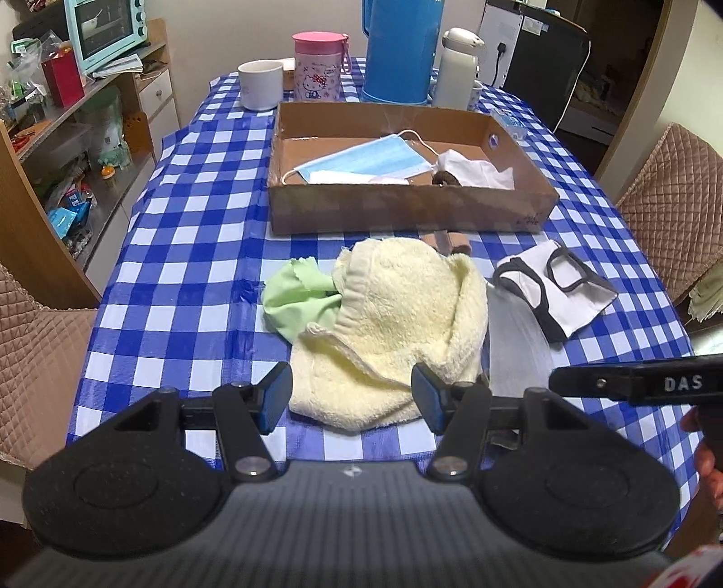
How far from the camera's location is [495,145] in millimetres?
467

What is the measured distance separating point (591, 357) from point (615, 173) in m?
2.128

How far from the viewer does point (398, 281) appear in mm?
256

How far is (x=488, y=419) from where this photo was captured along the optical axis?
81 mm

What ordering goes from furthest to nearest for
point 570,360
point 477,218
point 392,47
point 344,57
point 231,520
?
point 344,57, point 392,47, point 477,218, point 570,360, point 231,520

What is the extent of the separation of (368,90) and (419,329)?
0.502 meters

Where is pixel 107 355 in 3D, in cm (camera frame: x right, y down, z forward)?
(-22.6, 6.4, 24.7)

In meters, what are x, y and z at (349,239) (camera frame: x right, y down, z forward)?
(-0.002, -0.050, 0.356)

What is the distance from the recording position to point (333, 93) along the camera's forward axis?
1.784 feet

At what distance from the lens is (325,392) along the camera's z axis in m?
0.229

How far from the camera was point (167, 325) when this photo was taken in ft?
0.900

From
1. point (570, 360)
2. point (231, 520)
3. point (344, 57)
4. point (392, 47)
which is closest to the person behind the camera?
point (231, 520)

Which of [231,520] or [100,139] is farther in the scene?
[100,139]

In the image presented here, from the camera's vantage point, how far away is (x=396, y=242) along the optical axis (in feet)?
0.907

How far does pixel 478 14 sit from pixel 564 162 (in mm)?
874

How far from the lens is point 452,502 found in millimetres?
48

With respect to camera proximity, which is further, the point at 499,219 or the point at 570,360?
the point at 499,219

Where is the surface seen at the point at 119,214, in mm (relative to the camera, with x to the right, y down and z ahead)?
(-708, -220, 831)

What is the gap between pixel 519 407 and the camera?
0.084m

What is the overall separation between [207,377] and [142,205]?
0.952ft

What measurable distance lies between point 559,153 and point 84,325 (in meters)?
1.113

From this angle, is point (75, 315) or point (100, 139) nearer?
point (75, 315)

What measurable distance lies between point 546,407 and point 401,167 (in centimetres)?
41.3
